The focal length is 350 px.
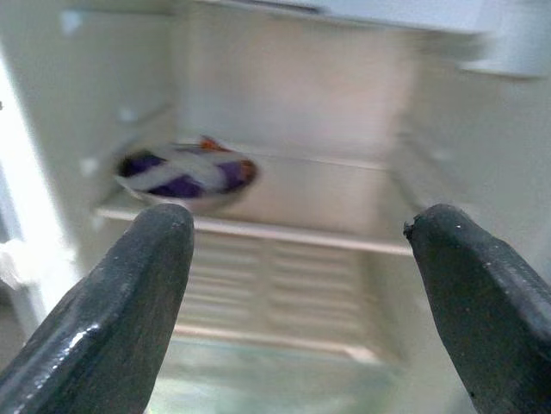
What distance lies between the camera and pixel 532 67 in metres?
0.26

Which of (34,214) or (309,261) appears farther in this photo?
(309,261)

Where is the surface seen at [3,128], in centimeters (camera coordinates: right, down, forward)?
(-17.2, -4.8, 22.0)

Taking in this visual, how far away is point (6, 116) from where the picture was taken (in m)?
0.22

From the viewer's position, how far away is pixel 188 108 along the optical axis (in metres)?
0.53

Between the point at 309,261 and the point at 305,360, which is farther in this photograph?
the point at 309,261

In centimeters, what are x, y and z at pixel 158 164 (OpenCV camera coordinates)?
(-12.7, -4.4, 38.0)

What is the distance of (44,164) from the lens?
0.852 feet

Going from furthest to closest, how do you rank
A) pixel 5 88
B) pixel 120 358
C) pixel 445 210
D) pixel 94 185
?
pixel 94 185
pixel 5 88
pixel 445 210
pixel 120 358

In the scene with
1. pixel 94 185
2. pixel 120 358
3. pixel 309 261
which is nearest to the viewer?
pixel 120 358

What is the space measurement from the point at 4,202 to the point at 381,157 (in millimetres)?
470

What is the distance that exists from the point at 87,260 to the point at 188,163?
14.1 centimetres

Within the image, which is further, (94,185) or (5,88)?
(94,185)

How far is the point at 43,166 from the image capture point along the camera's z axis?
0.851 ft

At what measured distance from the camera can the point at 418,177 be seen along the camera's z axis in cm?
46.8

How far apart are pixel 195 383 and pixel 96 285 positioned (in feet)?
1.56

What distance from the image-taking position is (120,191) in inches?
14.39

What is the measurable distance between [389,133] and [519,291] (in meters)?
0.50

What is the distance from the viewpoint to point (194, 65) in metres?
0.50

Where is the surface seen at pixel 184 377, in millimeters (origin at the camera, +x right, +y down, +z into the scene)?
(-121, 230, 465)

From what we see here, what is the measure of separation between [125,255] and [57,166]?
0.25m

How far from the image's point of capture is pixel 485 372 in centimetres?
7.0

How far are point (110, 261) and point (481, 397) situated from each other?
0.08 meters
